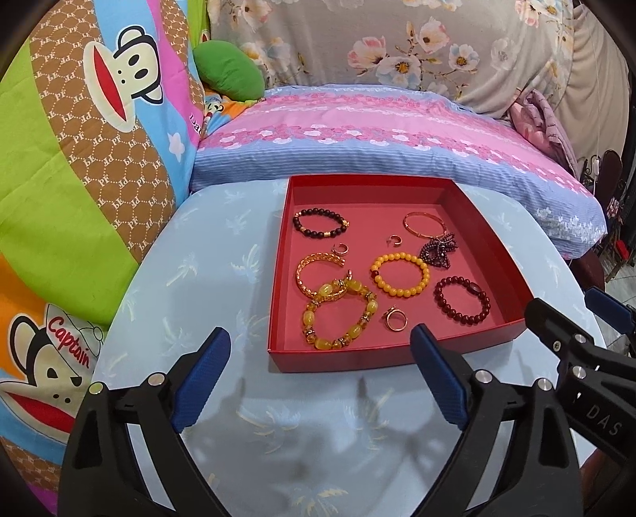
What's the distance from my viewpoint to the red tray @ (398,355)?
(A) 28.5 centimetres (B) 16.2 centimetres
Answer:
(B)
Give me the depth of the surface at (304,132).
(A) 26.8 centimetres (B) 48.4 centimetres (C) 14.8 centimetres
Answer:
(B)
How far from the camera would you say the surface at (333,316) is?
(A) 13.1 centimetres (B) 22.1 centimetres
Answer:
(B)
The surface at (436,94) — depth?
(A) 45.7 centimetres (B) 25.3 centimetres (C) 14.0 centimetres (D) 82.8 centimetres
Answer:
(D)
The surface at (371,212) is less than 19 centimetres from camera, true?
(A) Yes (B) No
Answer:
(B)
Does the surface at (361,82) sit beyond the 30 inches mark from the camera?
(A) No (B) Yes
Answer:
(B)
